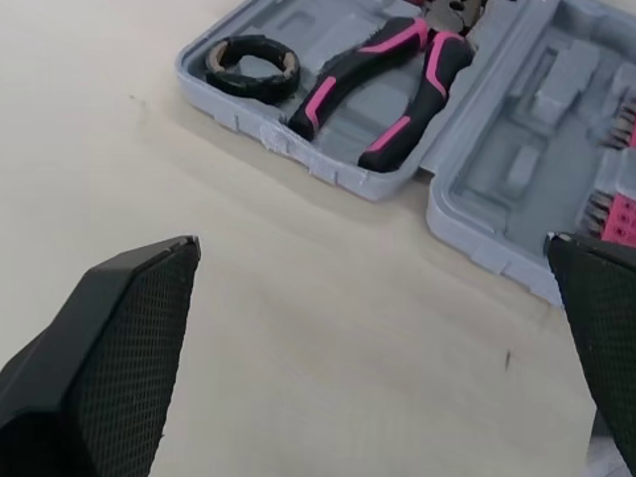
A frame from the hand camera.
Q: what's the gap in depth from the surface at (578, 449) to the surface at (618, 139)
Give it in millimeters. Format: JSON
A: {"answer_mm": 63}
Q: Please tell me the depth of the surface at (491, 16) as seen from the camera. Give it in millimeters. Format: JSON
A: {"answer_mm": 270}
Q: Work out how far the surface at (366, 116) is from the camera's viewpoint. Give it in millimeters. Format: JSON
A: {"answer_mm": 227}
